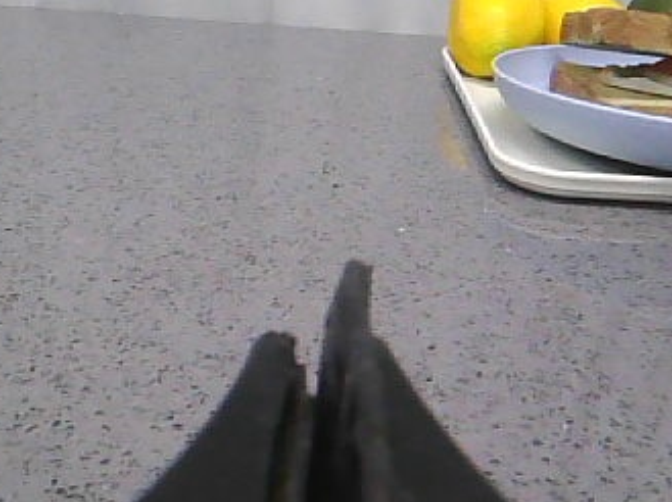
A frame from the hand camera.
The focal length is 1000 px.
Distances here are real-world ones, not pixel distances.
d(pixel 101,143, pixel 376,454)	17 inches
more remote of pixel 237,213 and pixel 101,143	Pixel 101,143
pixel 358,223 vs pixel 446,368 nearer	Pixel 446,368
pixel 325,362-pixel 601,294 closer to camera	Pixel 325,362
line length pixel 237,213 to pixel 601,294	6 inches
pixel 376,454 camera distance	4 inches
